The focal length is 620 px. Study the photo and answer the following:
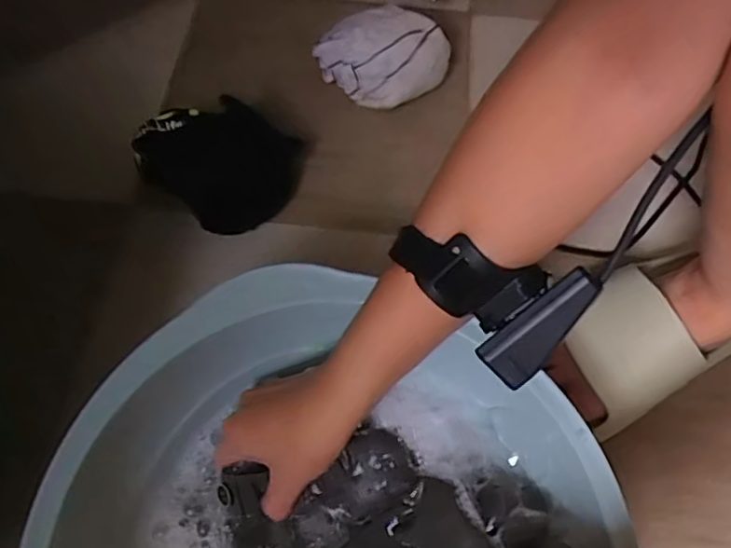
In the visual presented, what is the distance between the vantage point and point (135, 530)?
38.7 centimetres

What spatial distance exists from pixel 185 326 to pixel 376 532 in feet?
0.584

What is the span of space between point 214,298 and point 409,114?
31.7 cm

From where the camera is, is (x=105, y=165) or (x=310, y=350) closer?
(x=310, y=350)

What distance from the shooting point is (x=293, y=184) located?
56.3cm

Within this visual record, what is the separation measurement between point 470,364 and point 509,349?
0.098m

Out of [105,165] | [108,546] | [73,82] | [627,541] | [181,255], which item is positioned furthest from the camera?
[105,165]

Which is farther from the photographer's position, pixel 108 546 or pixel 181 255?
pixel 181 255

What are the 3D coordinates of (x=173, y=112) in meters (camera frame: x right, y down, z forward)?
(-0.157, -0.133, 0.507)

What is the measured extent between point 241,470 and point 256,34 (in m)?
0.448

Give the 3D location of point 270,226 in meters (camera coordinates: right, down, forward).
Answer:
(-0.083, -0.042, 0.544)

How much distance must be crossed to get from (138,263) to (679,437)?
459 millimetres

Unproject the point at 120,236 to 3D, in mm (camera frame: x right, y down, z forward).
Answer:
(-212, -33, 535)

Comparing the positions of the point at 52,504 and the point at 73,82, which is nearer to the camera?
the point at 52,504

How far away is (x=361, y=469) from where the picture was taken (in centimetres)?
40.9

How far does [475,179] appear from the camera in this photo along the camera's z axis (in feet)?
0.930

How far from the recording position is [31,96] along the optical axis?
0.628m

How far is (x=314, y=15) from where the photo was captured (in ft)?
2.194

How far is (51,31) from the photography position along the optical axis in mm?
588

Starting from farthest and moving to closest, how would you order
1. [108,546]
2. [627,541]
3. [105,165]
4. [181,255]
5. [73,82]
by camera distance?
[105,165] > [73,82] > [181,255] > [108,546] > [627,541]

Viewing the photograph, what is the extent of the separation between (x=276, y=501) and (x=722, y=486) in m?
0.325

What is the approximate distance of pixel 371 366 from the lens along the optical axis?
330 millimetres

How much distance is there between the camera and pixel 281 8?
664 millimetres
